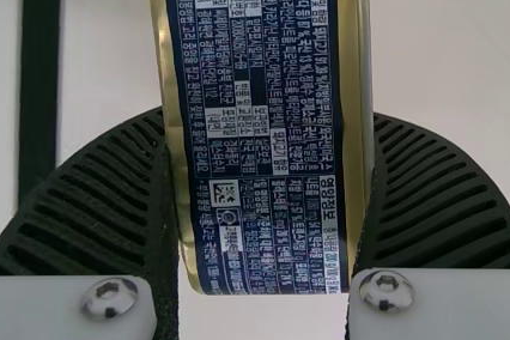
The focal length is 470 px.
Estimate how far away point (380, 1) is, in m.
0.235
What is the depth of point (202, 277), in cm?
10.9
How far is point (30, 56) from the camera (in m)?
0.218
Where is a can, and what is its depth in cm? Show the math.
Pixel: (266, 79)
Opposite edges: (166, 124), (371, 108)
Span in the image = √((371 - 166)² + (124 - 108)²) = 206 px
Physical span ≈ 4.4 cm
Depth = focal length × physical span / span in the image = 470 × 4.4 / 206 = 10.0 cm
